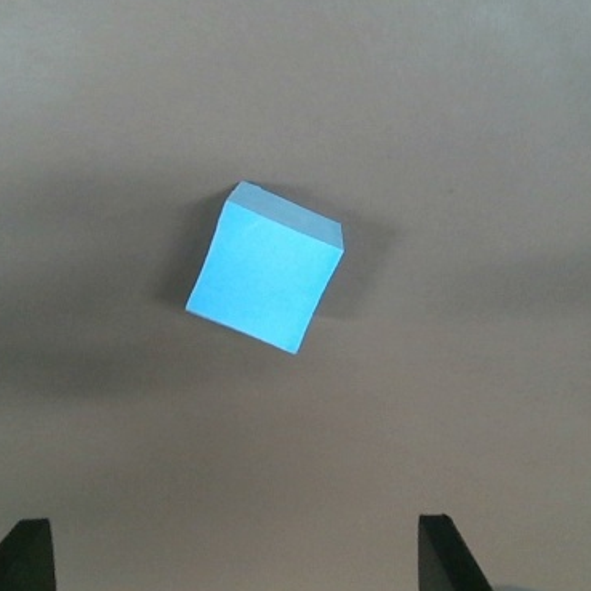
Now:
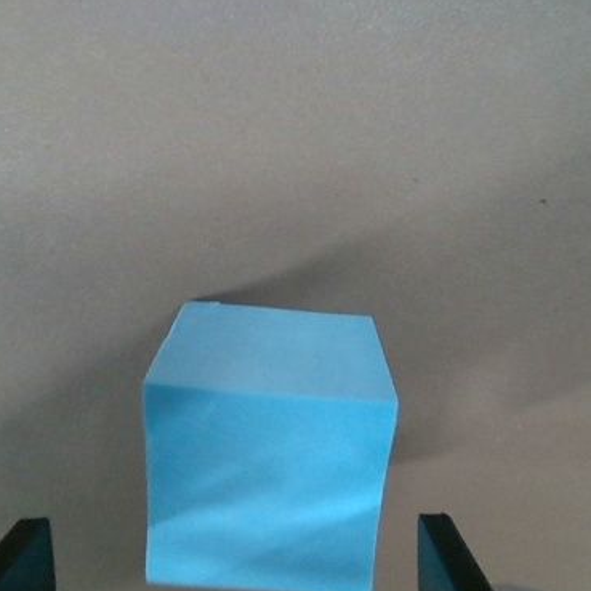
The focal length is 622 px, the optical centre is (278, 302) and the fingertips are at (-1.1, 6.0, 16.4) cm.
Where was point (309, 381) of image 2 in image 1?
[303, 229]
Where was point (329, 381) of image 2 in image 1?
[313, 231]
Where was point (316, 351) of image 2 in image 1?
[309, 222]
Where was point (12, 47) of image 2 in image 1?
[201, 3]
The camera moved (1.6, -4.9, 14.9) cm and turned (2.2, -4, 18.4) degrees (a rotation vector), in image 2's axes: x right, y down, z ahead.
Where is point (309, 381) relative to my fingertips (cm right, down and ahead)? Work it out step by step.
In image 1: (303, 229)
Lens distortion: small
With the camera's turn undone = (303, 229) rotated by (-2.2, 4, -18.4) degrees = (325, 241)
Parallax in y = 241 − 381 = -140 px
Pixels from centre = 241 − 302 = -61 px
Depth = (focal length × move down − pixels from centre × move ahead) / parallax = (622 × (-4.9) − (-61) × 14.9) / (-140) = (-3047.8 − (-908.9)) / (-140) = -2138.9 / (-140) = 15.3 cm
Right of the camera = (x − centre x) × depth / focal length = (309 − 278) × 15.3 / 622 = 0.8 cm
Down from the camera = (y − centre y) × depth / focal length = (381 − 302) × 15.3 / 622 = 1.9 cm
Offset = (right, down, depth) − fingertips = (0.8, 1.9, 15.3) − (-1.1, 6.0, 16.4) = (1.9, -4.1, -1.1) cm
Between the fingers? no
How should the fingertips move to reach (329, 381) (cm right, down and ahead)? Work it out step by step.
In image 1: (313, 231)
Lens distortion: small
With the camera's turn undone = (313, 231) rotated by (-2.2, 4, -18.4) degrees = (335, 240)
Parallax in y = 240 − 381 = -141 px
Pixels from centre = 240 − 302 = -62 px
Depth = (focal length × move down − pixels from centre × move ahead) / parallax = (622 × (-4.9) − (-62) × 14.9) / (-141) = (-3047.8 − (-923.8)) / (-141) = -2124 / (-141) = 15.1 cm
Right of the camera = (x − centre x) × depth / focal length = (329 − 278) × 15.1 / 622 = 1.2 cm
Down from the camera = (y − centre y) × depth / focal length = (381 − 302) × 15.1 / 622 = 1.9 cm
Offset = (right, down, depth) − fingertips = (1.2, 1.9, 15.1) − (-1.1, 6.0, 16.4) = (2.3, -4.1, -1.3) cm
Between the fingers? no
